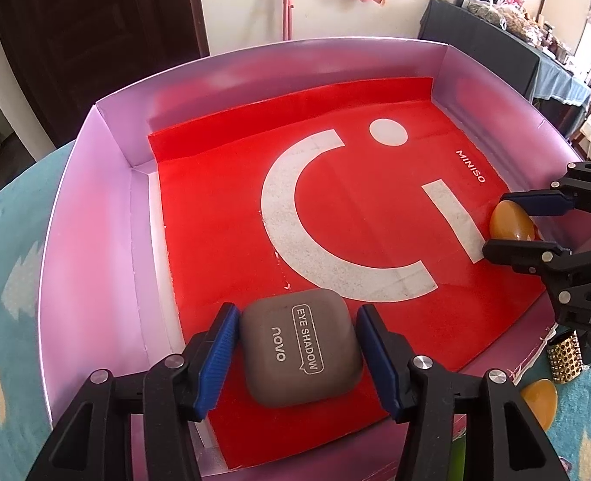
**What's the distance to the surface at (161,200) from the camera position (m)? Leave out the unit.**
0.163

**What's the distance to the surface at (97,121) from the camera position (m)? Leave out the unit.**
0.124

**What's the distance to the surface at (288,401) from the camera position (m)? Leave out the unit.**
0.090

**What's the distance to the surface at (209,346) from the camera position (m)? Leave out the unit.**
0.084

